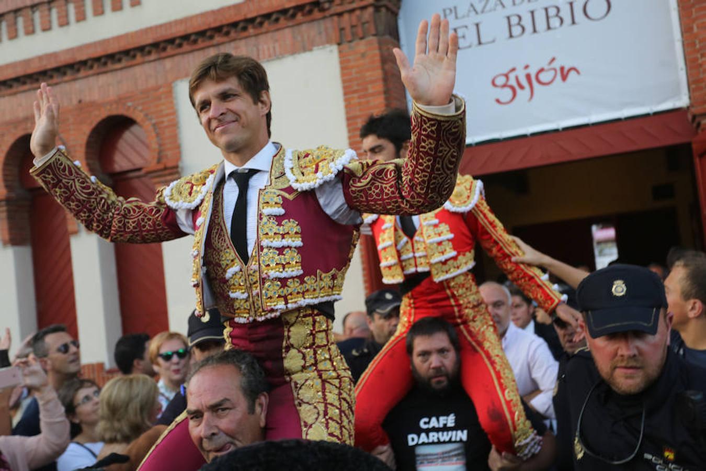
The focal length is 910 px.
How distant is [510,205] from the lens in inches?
587

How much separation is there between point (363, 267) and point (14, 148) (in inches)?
206

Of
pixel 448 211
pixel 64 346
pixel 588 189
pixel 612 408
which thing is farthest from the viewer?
pixel 588 189

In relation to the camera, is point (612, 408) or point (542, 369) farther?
point (542, 369)

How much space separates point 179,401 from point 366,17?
615cm

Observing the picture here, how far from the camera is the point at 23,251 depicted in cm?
1223

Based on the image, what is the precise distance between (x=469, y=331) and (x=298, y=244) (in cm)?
184

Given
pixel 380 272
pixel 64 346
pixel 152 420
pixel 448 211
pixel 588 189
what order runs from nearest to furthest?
1. pixel 448 211
2. pixel 152 420
3. pixel 64 346
4. pixel 380 272
5. pixel 588 189

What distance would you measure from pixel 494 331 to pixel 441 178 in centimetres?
213

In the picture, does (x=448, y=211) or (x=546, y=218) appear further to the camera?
(x=546, y=218)

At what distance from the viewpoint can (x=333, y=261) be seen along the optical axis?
300 cm

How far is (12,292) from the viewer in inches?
476

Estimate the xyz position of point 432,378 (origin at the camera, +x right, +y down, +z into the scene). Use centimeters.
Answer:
(40, 72, 458)

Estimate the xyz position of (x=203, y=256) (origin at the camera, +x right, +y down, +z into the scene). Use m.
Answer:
(-0.50, 0.07, 3.03)

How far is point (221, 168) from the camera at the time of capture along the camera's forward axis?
315 centimetres

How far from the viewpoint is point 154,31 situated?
36.1 ft

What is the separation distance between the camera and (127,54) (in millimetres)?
11242

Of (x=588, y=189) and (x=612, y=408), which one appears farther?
(x=588, y=189)

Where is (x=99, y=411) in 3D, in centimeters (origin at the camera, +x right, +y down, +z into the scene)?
(-154, 107, 549)

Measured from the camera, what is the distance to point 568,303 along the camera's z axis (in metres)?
5.26

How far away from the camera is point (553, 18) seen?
9594 mm

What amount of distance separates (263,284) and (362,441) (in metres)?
2.02

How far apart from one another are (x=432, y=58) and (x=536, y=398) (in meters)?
3.41
